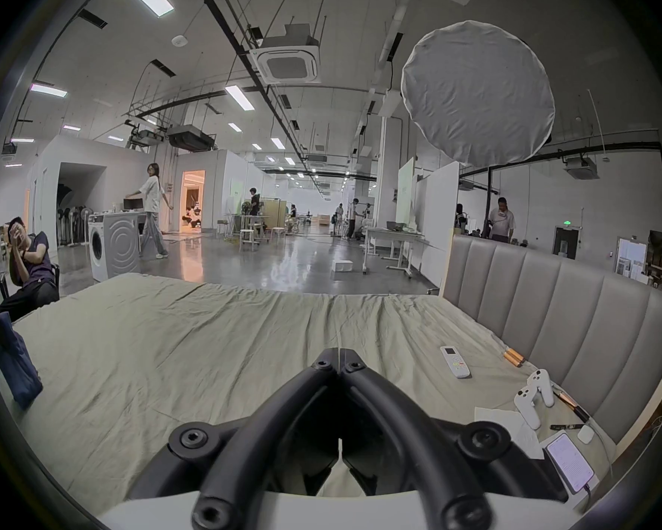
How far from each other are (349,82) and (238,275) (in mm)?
5863

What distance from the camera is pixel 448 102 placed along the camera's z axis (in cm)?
76.5

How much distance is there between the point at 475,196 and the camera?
7410mm

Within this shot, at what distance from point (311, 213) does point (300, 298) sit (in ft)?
21.59

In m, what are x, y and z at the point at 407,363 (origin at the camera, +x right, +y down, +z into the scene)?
(0.210, 0.275, 0.523)

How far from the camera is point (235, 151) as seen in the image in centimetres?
680.8

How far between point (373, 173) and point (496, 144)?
6.81m

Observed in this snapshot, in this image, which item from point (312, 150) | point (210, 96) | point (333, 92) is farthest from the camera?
point (312, 150)

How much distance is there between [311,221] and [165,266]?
4928 millimetres

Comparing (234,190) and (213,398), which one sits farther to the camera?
(234,190)

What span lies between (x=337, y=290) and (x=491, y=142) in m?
2.16

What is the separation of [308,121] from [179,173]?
5.08 m

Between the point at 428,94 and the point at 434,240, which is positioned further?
the point at 434,240

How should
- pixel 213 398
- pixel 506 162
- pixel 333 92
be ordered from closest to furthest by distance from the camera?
1. pixel 213 398
2. pixel 506 162
3. pixel 333 92

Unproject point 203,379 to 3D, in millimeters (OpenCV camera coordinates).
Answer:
(-298, 266, 391)

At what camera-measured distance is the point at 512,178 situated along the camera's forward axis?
5.77 meters

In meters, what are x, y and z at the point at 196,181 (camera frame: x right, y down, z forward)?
(-4.867, -2.930, 6.250)

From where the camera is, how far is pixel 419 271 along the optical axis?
11.831 ft

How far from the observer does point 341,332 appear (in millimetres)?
687

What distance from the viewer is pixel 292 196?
23.396 ft

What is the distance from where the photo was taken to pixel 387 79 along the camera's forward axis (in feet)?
11.56

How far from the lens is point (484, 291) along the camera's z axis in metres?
0.72

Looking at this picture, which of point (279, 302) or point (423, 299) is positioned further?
point (423, 299)
